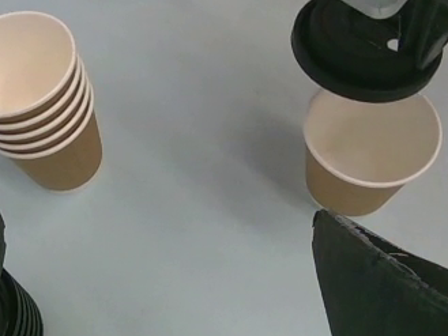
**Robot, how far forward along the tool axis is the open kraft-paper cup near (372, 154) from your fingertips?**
~7.7 in

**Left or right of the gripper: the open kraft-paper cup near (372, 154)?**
right

